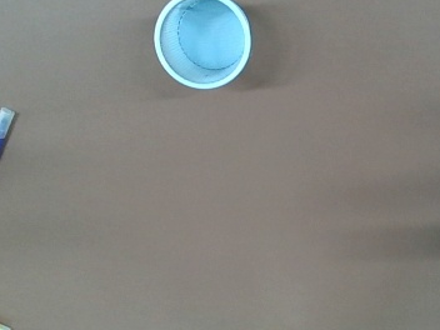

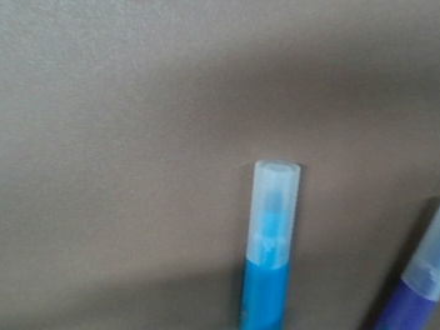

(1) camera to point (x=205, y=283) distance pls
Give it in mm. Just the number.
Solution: 185
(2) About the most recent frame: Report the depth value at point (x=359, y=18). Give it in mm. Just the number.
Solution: 154
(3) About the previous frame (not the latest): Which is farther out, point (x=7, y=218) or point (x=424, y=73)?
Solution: point (x=7, y=218)
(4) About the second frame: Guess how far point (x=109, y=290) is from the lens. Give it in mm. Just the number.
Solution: 188
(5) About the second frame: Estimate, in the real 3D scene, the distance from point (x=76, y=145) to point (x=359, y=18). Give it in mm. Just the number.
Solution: 105
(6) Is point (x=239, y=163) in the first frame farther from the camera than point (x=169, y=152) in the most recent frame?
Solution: yes
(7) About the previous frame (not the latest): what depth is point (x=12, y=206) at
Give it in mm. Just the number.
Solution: 652
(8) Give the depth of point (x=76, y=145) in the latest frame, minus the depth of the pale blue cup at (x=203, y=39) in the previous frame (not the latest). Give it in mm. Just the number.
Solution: -377
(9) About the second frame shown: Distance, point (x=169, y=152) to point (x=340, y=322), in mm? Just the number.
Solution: 93
